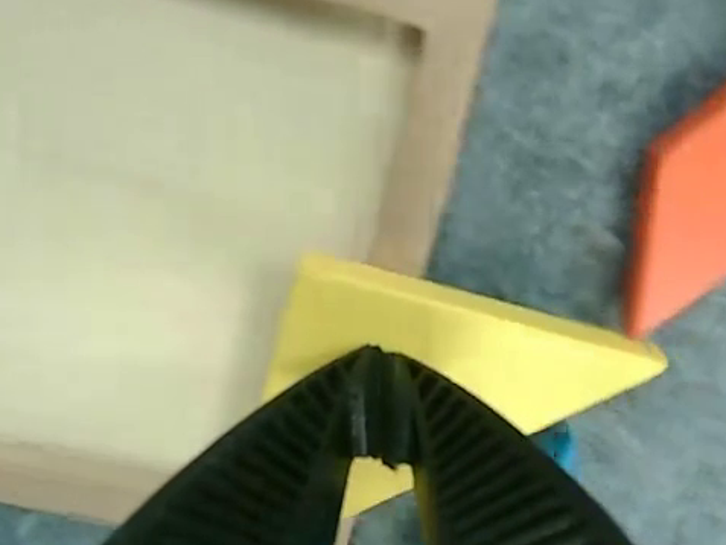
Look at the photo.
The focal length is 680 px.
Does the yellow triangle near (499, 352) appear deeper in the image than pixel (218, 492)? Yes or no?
yes
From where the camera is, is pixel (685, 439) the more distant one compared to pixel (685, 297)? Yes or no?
yes
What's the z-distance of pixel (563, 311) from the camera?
Approximately 0.128 metres.
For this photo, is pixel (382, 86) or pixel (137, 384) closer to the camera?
Pixel (382, 86) is in front.
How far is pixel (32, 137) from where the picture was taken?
About 0.125 metres from the camera.
